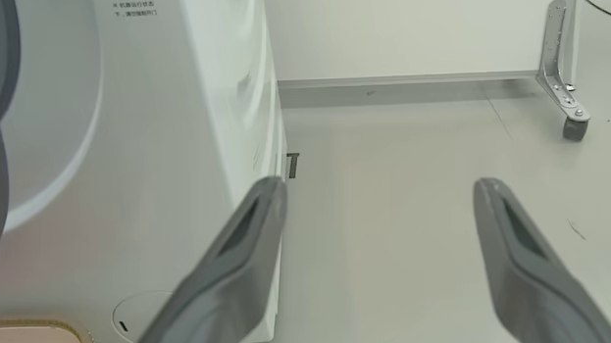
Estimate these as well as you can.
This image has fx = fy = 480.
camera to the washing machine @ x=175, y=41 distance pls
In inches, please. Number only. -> 14.0
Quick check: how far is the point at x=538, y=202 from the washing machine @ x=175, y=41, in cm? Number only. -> 63.3
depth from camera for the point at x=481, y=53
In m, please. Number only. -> 0.963
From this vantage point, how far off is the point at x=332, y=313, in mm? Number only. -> 622
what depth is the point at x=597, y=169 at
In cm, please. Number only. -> 80.7
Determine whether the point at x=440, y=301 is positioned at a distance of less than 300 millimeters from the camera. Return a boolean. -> false
